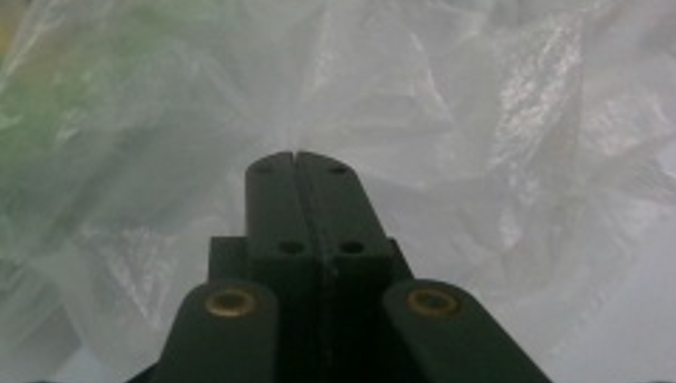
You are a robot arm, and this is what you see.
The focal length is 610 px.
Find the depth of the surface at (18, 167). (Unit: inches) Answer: 4.7 in.
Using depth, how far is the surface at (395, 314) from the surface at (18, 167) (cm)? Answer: 8.9 cm.
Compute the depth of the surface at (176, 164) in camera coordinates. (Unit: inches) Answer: 5.4 in.
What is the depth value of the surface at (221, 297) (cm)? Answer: 7.3 cm.
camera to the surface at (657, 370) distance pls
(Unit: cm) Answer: 15.5 cm.
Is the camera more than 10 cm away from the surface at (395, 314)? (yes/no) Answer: No.
